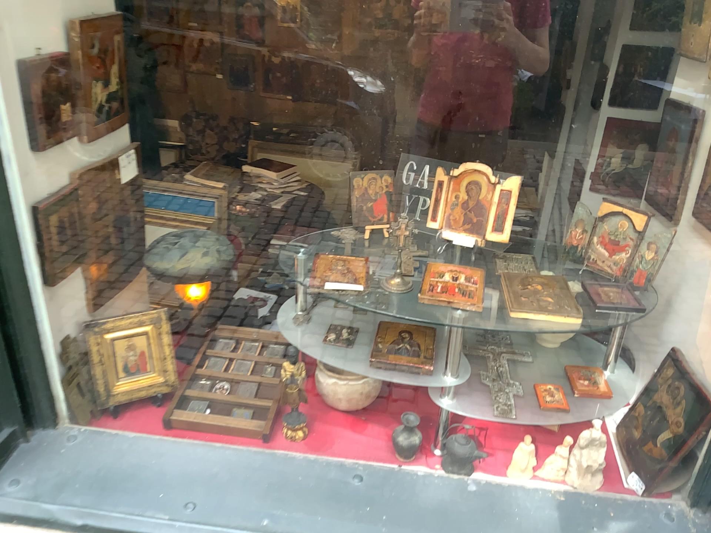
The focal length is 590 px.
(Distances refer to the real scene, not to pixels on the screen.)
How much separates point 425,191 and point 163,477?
0.83 m

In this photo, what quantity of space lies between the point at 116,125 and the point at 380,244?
707 mm

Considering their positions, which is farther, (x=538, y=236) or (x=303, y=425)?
(x=303, y=425)

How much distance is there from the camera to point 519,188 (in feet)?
3.48

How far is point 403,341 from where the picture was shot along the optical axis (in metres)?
1.44

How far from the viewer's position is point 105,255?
59.4 inches

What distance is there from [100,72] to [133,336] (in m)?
0.63

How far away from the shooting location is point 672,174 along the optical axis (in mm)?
1057

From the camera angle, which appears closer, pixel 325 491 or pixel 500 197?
pixel 500 197

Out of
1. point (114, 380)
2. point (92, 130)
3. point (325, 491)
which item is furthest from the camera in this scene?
point (114, 380)

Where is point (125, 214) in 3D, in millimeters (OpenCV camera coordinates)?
(-598, -141, 1573)

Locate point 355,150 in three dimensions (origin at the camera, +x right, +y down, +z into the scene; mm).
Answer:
(10, -207, 1044)

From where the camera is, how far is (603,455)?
1349mm

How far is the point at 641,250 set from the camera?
1362 mm

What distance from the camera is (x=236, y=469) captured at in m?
1.32

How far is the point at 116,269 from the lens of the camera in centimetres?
159

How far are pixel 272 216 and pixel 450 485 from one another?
2.32ft

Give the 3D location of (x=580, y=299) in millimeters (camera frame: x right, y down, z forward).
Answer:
(495, 71, 1268)

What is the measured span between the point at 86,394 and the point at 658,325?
1447 mm

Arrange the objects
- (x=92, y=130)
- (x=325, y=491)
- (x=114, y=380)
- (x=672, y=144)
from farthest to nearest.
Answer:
1. (x=114, y=380)
2. (x=92, y=130)
3. (x=325, y=491)
4. (x=672, y=144)

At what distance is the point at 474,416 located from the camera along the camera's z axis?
141 cm

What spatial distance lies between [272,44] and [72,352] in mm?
892

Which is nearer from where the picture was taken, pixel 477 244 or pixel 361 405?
pixel 477 244
